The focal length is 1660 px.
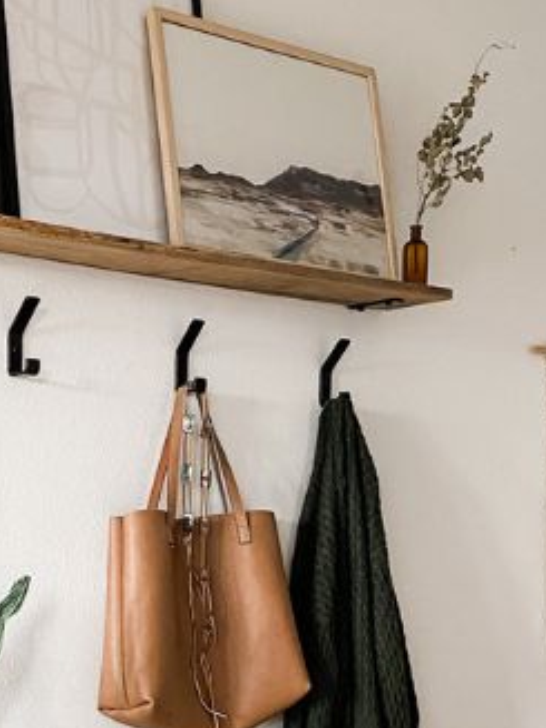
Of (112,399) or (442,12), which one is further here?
(442,12)

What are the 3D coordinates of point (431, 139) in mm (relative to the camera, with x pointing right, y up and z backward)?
(309, 440, -3307)

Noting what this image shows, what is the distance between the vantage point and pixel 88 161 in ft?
9.13

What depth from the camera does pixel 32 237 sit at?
8.42 feet

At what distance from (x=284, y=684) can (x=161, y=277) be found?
0.74 metres

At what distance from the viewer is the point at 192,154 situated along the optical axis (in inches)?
115

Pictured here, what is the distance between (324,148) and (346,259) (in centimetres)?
21

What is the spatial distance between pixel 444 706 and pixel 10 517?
1.10 metres

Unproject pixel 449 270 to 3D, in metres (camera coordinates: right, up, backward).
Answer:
(0.36, 0.19, -3.46)

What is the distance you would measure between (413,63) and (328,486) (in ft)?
3.07

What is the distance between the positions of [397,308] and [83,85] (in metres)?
0.83

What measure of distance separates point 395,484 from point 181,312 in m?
0.61

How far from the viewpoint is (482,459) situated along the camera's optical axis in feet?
11.4

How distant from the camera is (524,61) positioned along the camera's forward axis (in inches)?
144

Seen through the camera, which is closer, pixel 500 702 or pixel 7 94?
pixel 7 94

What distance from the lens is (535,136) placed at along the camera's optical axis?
12.1 feet

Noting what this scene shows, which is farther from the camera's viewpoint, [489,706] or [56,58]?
[489,706]

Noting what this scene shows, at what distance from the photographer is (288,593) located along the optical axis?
9.60 ft

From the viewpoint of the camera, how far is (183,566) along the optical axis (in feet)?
9.25

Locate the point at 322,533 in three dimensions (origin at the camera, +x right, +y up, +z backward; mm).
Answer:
(89, -308, -3007)

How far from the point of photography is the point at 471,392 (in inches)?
137
